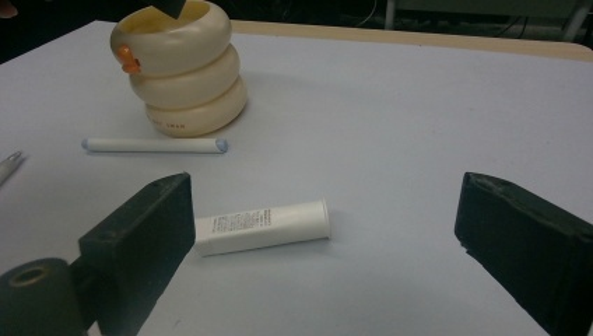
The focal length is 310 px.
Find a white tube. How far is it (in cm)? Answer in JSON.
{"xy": [256, 228], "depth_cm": 18.8}
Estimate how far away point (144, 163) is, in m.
0.275
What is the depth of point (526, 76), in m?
0.308
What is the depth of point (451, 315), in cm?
16.2
